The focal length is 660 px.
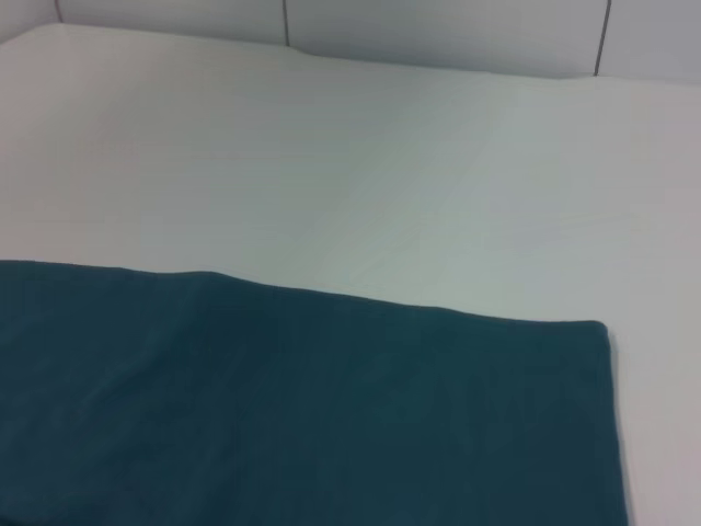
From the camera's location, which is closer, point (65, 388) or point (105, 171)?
point (65, 388)

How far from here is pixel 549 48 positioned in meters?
0.711

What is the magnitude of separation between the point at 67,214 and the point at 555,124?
0.454m

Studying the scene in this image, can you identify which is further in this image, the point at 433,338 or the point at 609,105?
the point at 609,105

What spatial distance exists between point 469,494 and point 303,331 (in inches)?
6.08

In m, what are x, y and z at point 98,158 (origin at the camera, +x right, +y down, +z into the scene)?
(-0.247, -0.101, 0.636)

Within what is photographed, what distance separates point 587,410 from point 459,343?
0.283ft

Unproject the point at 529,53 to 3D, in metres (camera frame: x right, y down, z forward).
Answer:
(0.186, -0.229, 0.723)

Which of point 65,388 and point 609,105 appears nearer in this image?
point 65,388

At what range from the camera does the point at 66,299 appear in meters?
0.476

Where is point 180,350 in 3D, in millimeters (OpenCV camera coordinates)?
(-115, 56, 432)

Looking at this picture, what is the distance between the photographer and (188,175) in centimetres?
60.3

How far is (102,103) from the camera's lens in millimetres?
731

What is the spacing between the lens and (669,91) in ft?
2.229

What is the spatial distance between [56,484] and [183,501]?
0.071 meters

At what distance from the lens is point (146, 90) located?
0.751 m

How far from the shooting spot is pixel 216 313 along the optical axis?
0.458 meters

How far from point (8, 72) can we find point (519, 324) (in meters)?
0.712

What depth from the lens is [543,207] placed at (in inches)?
21.41

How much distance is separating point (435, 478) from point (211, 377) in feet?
0.496

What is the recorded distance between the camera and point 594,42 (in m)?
0.688
